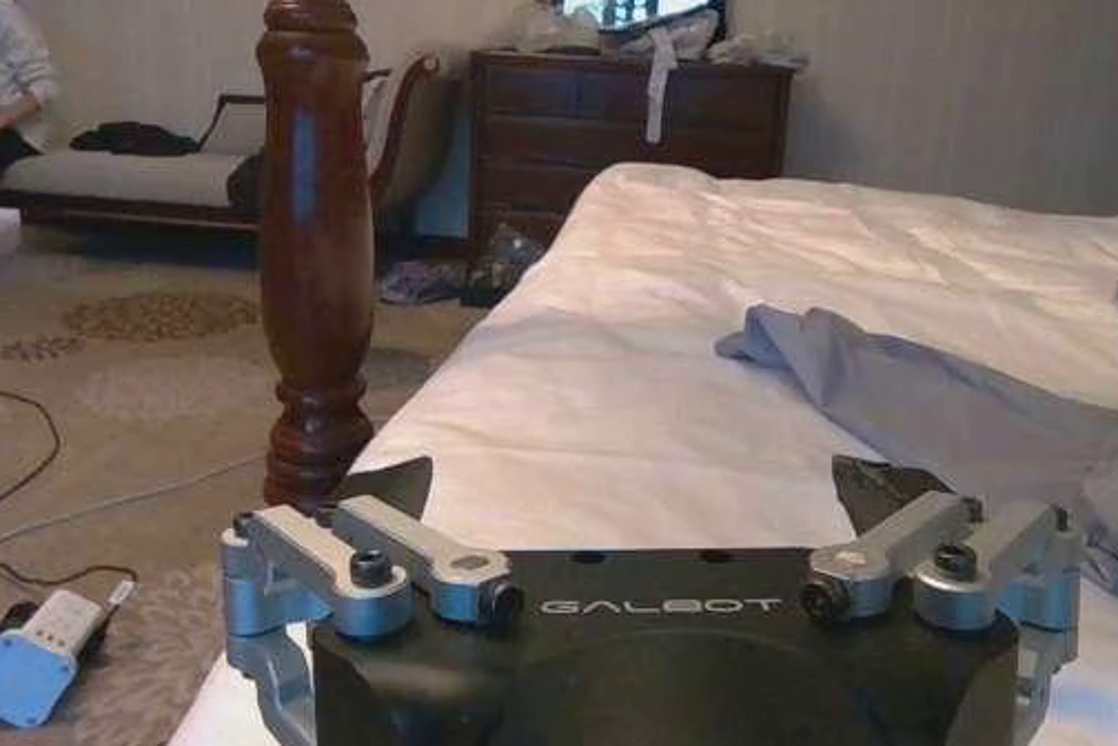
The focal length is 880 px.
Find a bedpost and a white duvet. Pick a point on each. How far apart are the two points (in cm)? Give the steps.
Bedpost: pixel (313, 229), depth ≈ 72.8 cm
White duvet: pixel (586, 422), depth ≈ 46.7 cm
Difference in the image plane ≈ 25.5 cm
Depth difference = 72.8 − 46.7 = 26.1 cm
Total distance = √(difference in the image plane² + depth difference²) = √(25.5² + 26.1²) = 36.5 cm
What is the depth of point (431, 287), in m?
3.17
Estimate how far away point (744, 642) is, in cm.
12.4
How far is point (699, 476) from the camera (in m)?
0.41
